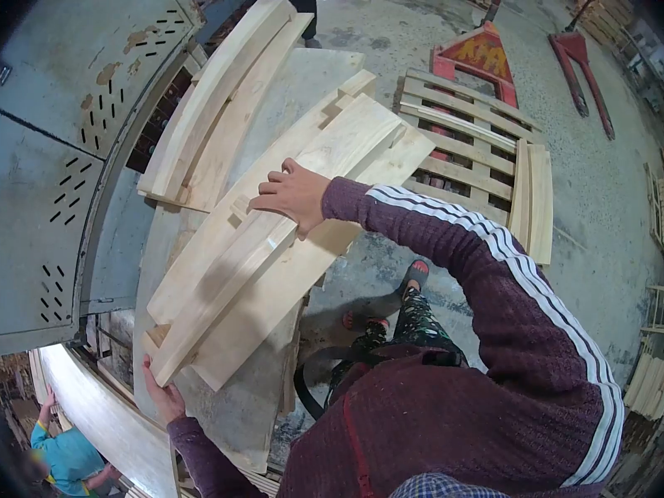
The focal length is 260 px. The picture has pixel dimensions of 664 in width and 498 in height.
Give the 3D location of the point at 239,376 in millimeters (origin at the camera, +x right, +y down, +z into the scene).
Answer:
(-227, 308, 536)

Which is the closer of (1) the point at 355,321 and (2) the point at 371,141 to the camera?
(2) the point at 371,141

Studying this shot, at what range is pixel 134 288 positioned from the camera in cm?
73.0

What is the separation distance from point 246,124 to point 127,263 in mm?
614

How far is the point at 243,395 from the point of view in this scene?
527 millimetres

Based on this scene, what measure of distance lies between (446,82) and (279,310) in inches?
66.49

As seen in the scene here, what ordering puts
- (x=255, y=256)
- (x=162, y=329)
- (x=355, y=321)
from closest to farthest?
(x=255, y=256) < (x=162, y=329) < (x=355, y=321)

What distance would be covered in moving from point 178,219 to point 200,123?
258 mm

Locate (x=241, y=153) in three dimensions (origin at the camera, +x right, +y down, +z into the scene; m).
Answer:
(-0.231, -0.242, 0.592)

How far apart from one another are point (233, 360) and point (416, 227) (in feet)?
1.608

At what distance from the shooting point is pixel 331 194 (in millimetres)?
357

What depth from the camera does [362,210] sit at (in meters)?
0.332

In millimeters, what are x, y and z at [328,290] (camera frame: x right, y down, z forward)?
(-21, 218, 1337)

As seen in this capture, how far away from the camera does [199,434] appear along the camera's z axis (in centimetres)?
33.6

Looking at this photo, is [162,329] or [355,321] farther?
[355,321]

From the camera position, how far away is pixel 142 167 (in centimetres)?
57.5

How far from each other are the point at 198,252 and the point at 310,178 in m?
0.349

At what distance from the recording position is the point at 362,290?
133.0 centimetres

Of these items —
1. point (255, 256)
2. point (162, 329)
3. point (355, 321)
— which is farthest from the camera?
point (355, 321)

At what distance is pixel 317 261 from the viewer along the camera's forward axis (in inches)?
21.15

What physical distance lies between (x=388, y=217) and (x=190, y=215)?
507mm

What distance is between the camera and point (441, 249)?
28.4cm
